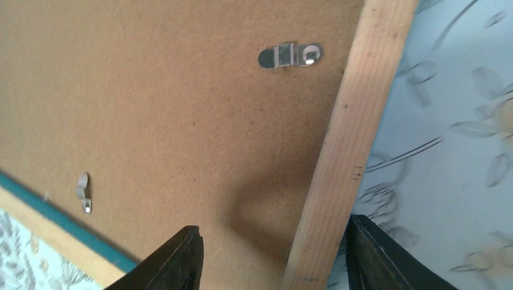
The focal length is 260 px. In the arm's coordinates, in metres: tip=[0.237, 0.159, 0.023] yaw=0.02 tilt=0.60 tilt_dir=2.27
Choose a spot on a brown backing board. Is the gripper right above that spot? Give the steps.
Brown backing board: pixel (143, 104)
Going straight down, the gripper lands at: (276, 229)
Error right in the picture ~ -0.071 m
Error up in the picture ~ 0.057 m
Picture right, in the arm's axes = (cos(yaw), sin(yaw)) = (cos(0.02), sin(0.02)) = (1.000, 0.020)
Picture up, in the arm's axes = (-sin(yaw), cos(yaw)) = (-0.020, 1.000)
Move = error right * picture right + error up * picture up = -0.071 * (1.000, 0.020) + 0.057 * (-0.020, 1.000) = (-0.072, 0.056) m
Target = tip + move = (0.237, 0.159) + (-0.072, 0.056) = (0.165, 0.215) m
Distance to move = sqrt((-0.072)**2 + 0.056**2) = 0.091 m
Lined up (within 0.02 m)? 0.091 >= 0.02, so no
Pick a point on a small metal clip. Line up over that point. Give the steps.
Small metal clip: pixel (287, 54)
Going straight down, the gripper lands at: (276, 229)
Error right in the picture ~ 0.006 m
Error up in the picture ~ 0.070 m
Picture right, in the arm's axes = (cos(yaw), sin(yaw)) = (cos(0.02), sin(0.02)) = (1.000, 0.020)
Picture up, in the arm's axes = (-sin(yaw), cos(yaw)) = (-0.020, 1.000)
Move = error right * picture right + error up * picture up = 0.006 * (1.000, 0.020) + 0.070 * (-0.020, 1.000) = (0.005, 0.070) m
Target = tip + move = (0.237, 0.159) + (0.005, 0.070) = (0.242, 0.229) m
Distance to move = sqrt(0.005**2 + 0.070**2) = 0.070 m
Lined up before moving (within 0.02 m)? 0.070 >= 0.02, so no
